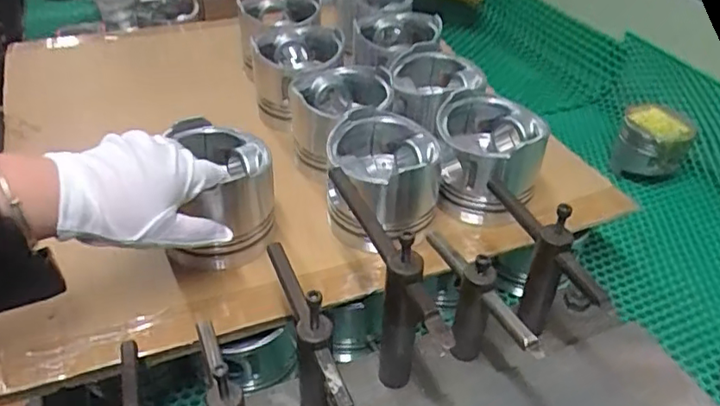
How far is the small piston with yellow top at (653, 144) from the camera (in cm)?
81.0
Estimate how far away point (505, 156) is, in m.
0.56
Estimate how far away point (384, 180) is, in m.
0.54
